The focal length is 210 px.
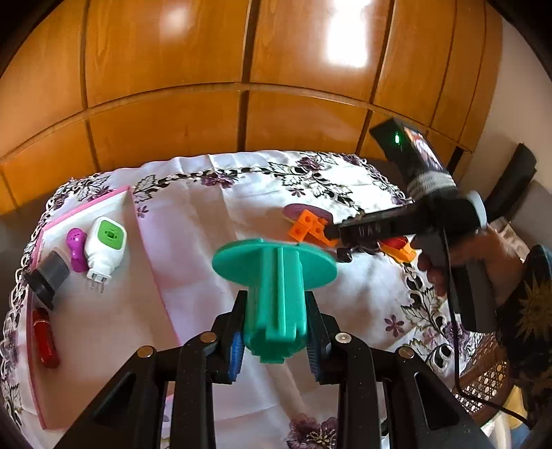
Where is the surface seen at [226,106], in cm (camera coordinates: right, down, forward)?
(-11.1, -31.2, 41.0)

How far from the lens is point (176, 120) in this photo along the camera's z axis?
389mm

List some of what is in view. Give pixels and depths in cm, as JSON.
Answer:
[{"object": "floral tablecloth", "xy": [242, 207], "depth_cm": 31.5}, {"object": "green spool", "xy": [274, 293], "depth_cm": 9.4}, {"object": "pink tray", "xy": [103, 311], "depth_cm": 16.3}]

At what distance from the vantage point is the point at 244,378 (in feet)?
0.500

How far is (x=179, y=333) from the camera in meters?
0.171

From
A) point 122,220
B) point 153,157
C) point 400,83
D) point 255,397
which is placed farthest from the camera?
point 400,83

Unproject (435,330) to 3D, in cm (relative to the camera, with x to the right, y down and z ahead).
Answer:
(20.6, 11.3, 19.6)

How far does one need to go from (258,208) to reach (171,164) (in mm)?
232

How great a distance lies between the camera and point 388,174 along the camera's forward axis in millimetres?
511

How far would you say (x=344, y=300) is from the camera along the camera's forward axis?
0.225 m

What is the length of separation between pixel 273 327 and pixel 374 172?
0.535m

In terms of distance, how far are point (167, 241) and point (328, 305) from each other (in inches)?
8.23

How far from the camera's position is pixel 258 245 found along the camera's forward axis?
11.0 cm

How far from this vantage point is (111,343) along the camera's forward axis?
143 millimetres

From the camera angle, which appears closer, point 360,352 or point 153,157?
point 360,352

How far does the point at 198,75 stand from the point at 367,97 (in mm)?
476

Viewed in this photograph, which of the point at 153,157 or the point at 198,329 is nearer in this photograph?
the point at 198,329

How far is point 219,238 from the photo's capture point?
265mm
